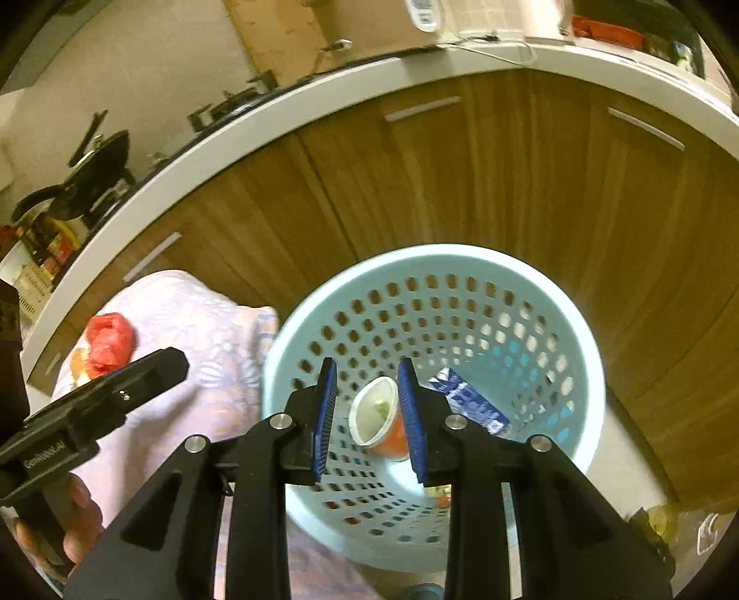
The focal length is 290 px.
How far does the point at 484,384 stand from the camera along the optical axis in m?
0.349

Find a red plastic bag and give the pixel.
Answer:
(109, 339)

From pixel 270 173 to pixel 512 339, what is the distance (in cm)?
38.4

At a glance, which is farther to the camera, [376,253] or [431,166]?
[376,253]

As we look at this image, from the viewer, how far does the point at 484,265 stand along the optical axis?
0.242 m

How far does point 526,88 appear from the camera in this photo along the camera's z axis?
0.376 m

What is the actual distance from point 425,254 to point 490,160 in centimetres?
37.4

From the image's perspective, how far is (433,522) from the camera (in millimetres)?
188

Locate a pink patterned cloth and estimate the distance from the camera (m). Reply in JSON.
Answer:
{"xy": [194, 314], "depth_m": 0.235}

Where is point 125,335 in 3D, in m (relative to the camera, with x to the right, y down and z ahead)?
(-0.252, 0.036, 0.214)

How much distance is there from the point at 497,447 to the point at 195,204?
0.445 metres

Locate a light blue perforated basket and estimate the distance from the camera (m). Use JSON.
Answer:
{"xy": [434, 254], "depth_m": 0.261}

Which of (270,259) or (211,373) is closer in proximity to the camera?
(211,373)

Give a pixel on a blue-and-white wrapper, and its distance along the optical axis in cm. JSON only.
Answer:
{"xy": [471, 399], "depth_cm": 33.3}

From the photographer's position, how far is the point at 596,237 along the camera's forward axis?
17.19 inches

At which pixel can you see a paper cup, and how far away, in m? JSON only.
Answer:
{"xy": [372, 411], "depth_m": 0.319}

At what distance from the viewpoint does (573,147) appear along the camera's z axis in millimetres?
374

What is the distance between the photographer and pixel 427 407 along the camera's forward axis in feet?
0.287

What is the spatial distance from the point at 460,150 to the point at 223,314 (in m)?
0.468

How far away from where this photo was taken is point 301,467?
6.2 cm

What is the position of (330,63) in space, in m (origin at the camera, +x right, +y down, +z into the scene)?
(-0.084, -0.526, 0.464)

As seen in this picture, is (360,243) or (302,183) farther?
(360,243)
